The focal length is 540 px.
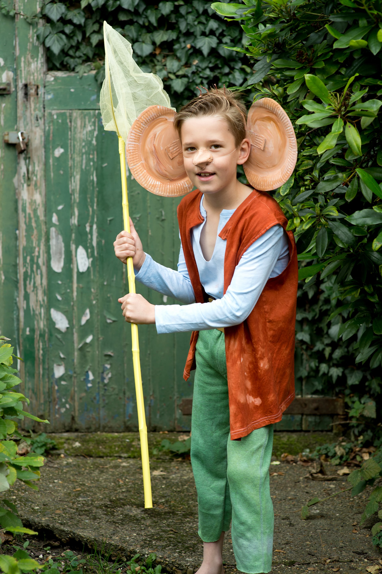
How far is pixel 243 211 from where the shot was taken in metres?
1.77

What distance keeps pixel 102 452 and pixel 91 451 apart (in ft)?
0.24

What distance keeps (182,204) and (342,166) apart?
607 millimetres

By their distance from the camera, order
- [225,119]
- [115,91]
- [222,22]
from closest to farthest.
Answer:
1. [225,119]
2. [115,91]
3. [222,22]

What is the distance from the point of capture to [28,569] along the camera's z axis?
138 cm

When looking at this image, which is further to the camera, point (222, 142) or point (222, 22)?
point (222, 22)

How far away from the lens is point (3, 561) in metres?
1.36

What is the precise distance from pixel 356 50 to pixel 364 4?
0.43 ft

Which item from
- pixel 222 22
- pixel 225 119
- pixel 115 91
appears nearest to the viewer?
pixel 225 119

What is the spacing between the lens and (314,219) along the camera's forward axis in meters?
1.73

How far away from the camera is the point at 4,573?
152 centimetres

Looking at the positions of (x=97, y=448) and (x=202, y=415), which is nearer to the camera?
(x=202, y=415)

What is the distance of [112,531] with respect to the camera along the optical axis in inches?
94.4

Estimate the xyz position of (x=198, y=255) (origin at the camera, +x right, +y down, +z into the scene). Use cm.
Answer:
(3, -11, 195)

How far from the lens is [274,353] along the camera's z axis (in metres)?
1.81

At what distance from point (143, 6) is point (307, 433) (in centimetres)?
282

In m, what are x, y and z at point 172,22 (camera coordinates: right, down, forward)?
(-0.11, -1.60, 3.27)

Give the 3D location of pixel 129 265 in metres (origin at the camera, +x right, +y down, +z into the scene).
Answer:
(-0.22, -0.08, 1.94)

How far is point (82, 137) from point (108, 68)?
138 cm

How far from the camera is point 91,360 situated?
11.3ft

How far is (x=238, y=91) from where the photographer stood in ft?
6.67

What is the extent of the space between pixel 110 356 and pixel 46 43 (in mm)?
1940
